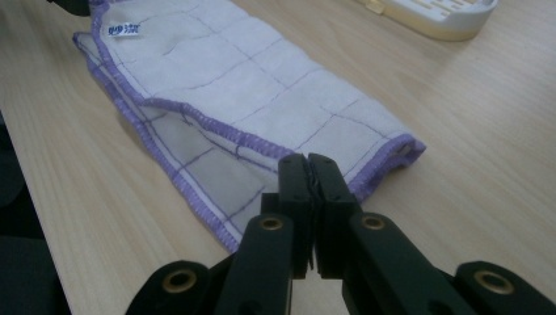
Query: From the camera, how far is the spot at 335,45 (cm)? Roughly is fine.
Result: Roughly 24 cm.
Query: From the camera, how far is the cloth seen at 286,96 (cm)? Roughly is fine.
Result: Roughly 20 cm.
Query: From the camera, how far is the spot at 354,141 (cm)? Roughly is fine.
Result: Roughly 17 cm.
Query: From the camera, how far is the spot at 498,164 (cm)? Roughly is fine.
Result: Roughly 18 cm.
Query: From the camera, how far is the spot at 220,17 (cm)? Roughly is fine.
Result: Roughly 25 cm.
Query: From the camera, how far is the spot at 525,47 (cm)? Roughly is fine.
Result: Roughly 24 cm.
